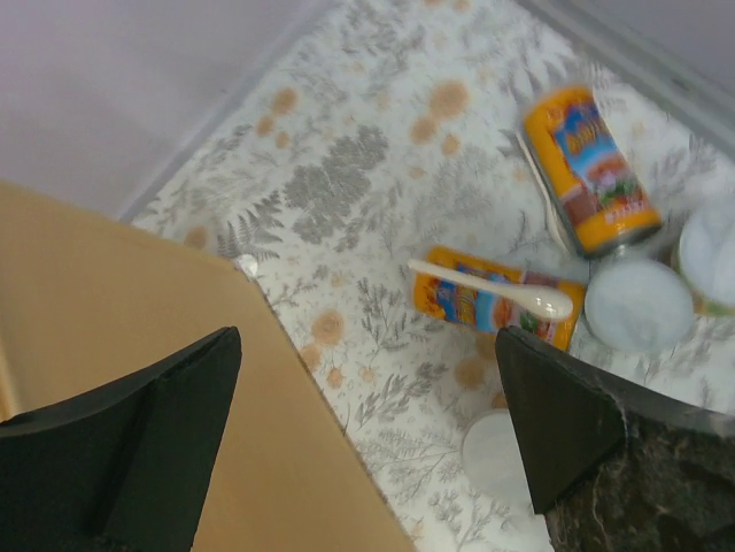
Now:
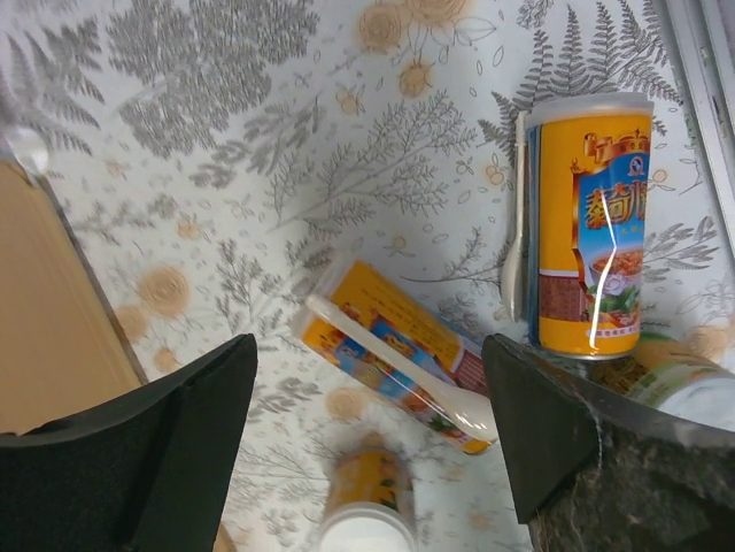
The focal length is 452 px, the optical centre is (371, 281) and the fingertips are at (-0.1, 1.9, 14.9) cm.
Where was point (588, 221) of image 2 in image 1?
[571, 152]
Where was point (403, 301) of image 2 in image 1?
[476, 257]
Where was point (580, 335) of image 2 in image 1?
[603, 221]
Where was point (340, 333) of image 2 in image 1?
[434, 279]
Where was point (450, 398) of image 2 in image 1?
[523, 294]
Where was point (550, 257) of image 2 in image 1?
[560, 186]
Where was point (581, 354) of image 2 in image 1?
[612, 234]
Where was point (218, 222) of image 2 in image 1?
[354, 269]
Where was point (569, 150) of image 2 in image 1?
[541, 124]
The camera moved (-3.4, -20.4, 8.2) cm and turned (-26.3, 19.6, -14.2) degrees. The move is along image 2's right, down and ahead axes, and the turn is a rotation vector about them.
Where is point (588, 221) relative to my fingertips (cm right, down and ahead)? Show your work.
Same point in image 1: (571, 152)
Lens distortion: small
Without the rotation = (571, 152) rotated by (26.3, -19.6, 14.2) degrees = (485, -47)
Disparity in y = -47 − 221 = -268 px
Pixels from centre = -47 − 281 = -328 px
Depth = (focal length × move down − pixels from centre × move ahead) / disparity = (452 × (-20.4) − (-328) × 8.2) / (-268) = (-9220.8 − (-2689.6)) / (-268) = -6531.2 / (-268) = 24.4 cm
Right of the camera = (x − centre x) × depth / focal length = (588 − 371) × 24.4 / 452 = 11.7 cm
Down from the camera = (y − centre y) × depth / focal length = (221 − 281) × 24.4 / 452 = -3.2 cm
From the fingertips = (right, down, depth) − fingertips = (11.7, -3.2, 24.4) − (-0.1, 1.9, 14.9) = (11.8, -5.1, 9.5) cm
Would the fingertips close on that exact spot? no
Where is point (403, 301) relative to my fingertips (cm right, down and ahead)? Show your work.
Same point in image 1: (476, 257)
Lens distortion: small
Without the rotation = (476, 257) rotated by (26.3, -19.6, 14.2) degrees = (353, 42)
Disparity in y = 42 − 301 = -259 px
Pixels from centre = 42 − 281 = -239 px
Depth = (focal length × move down − pixels from centre × move ahead) / disparity = (452 × (-20.4) − (-239) × 8.2) / (-259) = (-9220.8 − (-1959.8)) / (-259) = -7261 / (-259) = 28.0 cm
Right of the camera = (x − centre x) × depth / focal length = (403 − 371) × 28.0 / 452 = 2.0 cm
Down from the camera = (y − centre y) × depth / focal length = (301 − 281) × 28.0 / 452 = 1.2 cm
From the fingertips = (right, down, depth) − fingertips = (2.0, 1.2, 28.0) − (-0.1, 1.9, 14.9) = (2.1, -0.7, 13.1) cm
Would the fingertips close on that exact spot? no
